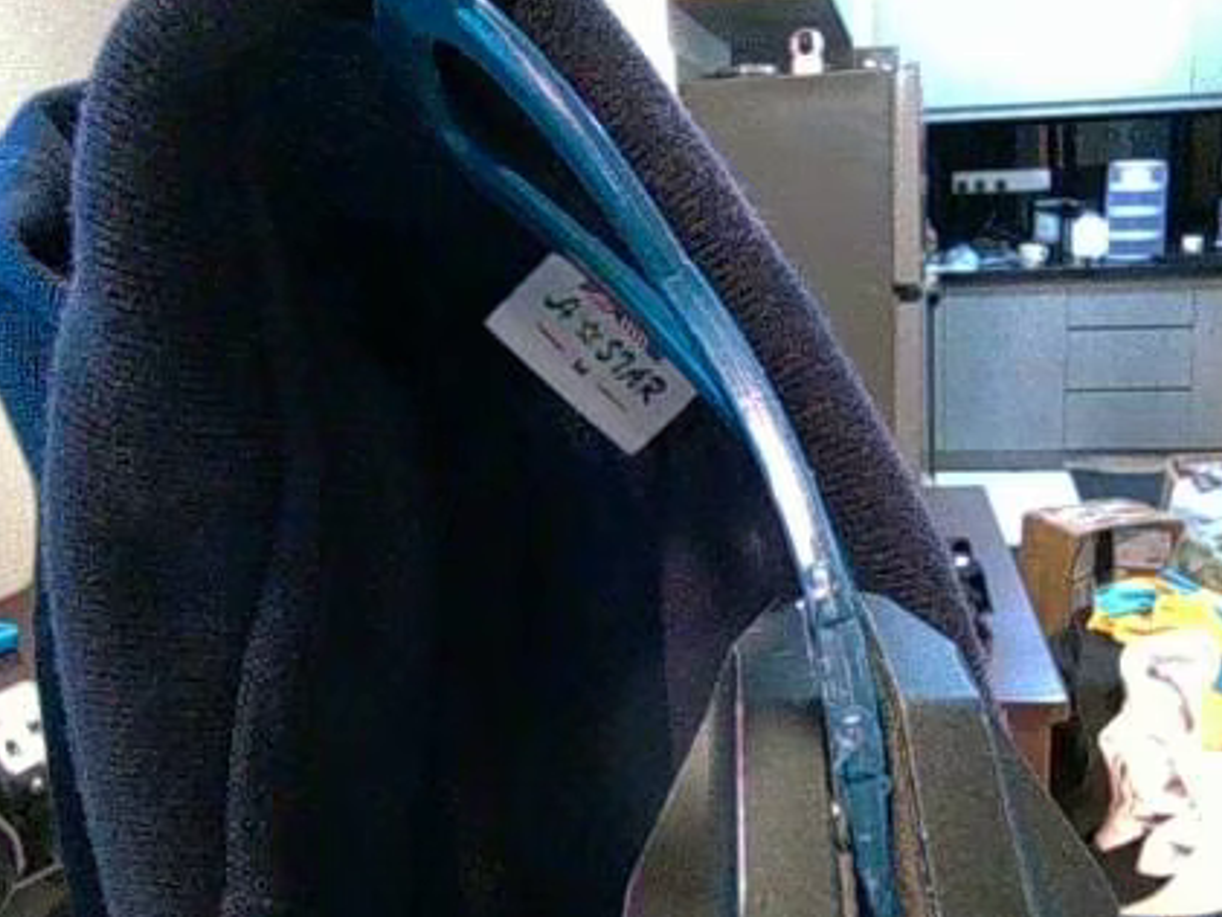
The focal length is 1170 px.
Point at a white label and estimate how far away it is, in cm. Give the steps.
Position in the image: (558, 320)
Edge pixels: (519, 284), (668, 423)
Apparent size = √((668 − 519)² + (423 − 284)²) = 204 px
Real size ≈ 2.2 cm
Distance = focal length × real size ÷ apparent size = 1170 × 2.2 ÷ 204 = 12.6 cm
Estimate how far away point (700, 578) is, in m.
0.136
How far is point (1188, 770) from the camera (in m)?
0.998
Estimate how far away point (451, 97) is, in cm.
10.9
